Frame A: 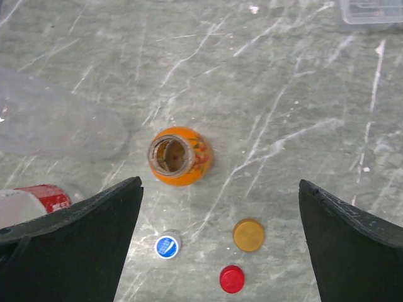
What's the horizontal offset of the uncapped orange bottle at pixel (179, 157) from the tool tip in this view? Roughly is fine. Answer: Left 43 millimetres.
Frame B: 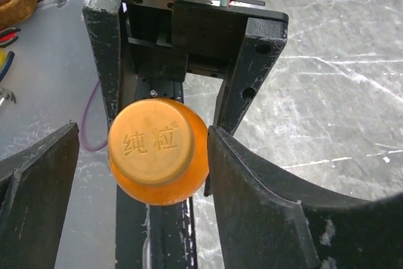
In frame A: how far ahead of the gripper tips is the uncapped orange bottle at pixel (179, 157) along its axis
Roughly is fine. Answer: ~75 millimetres.
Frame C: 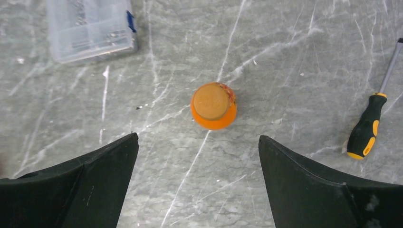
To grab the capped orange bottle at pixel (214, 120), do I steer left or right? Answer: Right.
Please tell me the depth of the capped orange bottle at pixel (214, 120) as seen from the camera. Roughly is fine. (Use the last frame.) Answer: ~227 millimetres.
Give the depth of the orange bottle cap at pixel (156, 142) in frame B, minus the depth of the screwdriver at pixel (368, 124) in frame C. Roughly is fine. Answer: -147 millimetres.
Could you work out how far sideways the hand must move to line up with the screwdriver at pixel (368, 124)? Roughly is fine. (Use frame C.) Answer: Right 240 millimetres.
